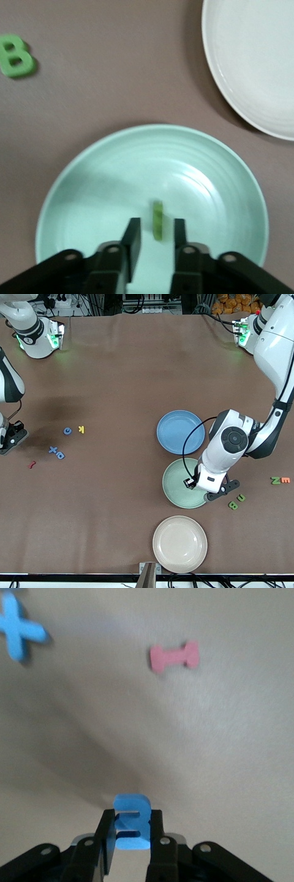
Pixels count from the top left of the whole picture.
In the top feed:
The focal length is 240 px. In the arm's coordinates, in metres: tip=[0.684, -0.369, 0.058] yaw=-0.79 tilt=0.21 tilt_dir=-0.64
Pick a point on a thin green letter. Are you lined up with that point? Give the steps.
Thin green letter: at (157, 219)
Where the gripper would land: (148, 213)
Gap right in the picture: about 0.007 m
Gap up in the picture: about -0.003 m
Picture right, in the arm's axes = (cos(yaw), sin(yaw)) = (cos(-0.79), sin(-0.79)) = (0.704, -0.710)
Picture up, in the arm's axes = (-sin(yaw), cos(yaw)) = (0.710, 0.704)
Move = gap right * picture right + gap up * picture up = 0.007 * (0.704, -0.710) + (-0.003) * (0.710, 0.704) = (0.003, -0.007) m
Target = tip + move = (0.684, -0.369) + (0.003, -0.007) = (0.687, -0.376) m
Length of the move = sqrt(0.003^2 + (-0.007)^2) = 0.008 m
Lined up (within 0.02 m)? 0.008 < 0.02, so yes
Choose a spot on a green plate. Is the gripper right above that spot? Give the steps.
Green plate: at (96, 177)
Where the gripper would land: (148, 213)
Gap right in the picture: about -0.045 m
Gap up in the picture: about 0.037 m
Picture right, in the arm's axes = (cos(yaw), sin(yaw)) = (cos(-0.79), sin(-0.79)) = (0.704, -0.710)
Picture up, in the arm's axes = (-sin(yaw), cos(yaw)) = (0.710, 0.704)
Move = gap right * picture right + gap up * picture up = -0.045 * (0.704, -0.710) + 0.037 * (0.710, 0.704) = (-0.005, 0.058) m
Target = tip + move = (0.684, -0.369) + (-0.005, 0.058) = (0.679, -0.311) m
Length of the move = sqrt((-0.005)^2 + 0.058^2) = 0.058 m
Lined up (within 0.02 m)? 0.058 >= 0.02, so no
